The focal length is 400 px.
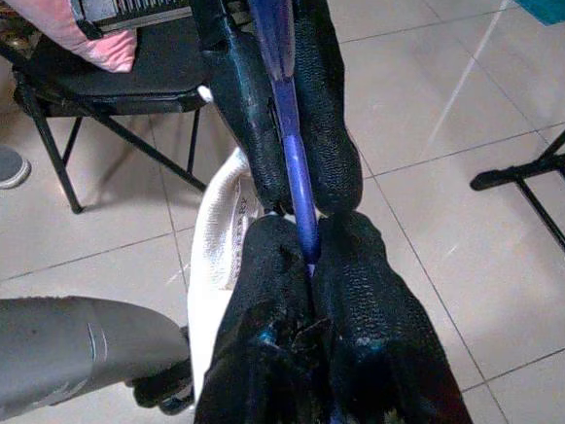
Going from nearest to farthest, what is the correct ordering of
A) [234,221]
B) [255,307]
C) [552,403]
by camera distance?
[255,307], [234,221], [552,403]

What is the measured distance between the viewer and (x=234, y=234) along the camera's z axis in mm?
142

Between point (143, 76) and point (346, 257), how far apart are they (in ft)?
2.565

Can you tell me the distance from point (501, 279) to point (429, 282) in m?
0.171

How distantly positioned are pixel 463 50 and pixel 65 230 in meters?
1.362

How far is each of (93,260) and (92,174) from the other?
27.9 cm

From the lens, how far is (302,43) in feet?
0.330

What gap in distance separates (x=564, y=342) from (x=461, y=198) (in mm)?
390

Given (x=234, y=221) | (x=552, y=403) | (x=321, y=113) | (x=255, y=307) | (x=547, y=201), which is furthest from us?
(x=547, y=201)

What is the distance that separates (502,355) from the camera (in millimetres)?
830

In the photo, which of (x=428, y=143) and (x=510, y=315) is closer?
(x=510, y=315)

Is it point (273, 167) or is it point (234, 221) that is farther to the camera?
point (234, 221)

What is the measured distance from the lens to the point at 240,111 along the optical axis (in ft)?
0.354

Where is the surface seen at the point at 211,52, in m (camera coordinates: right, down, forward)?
(-0.021, -0.047, 0.114)

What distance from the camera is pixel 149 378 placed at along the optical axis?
18.49 inches

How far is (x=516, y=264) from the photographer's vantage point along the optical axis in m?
0.920

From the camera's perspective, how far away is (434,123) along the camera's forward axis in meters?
1.140

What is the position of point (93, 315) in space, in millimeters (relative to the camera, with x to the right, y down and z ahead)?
(-180, 99, 377)

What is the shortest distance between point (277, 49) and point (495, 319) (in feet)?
3.162

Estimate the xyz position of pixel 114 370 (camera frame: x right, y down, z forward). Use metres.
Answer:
(-0.161, 0.151, 0.379)

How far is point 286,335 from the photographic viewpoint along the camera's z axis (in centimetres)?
6.1

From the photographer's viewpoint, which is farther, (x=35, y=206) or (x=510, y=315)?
(x=35, y=206)

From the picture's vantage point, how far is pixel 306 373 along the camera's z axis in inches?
2.43
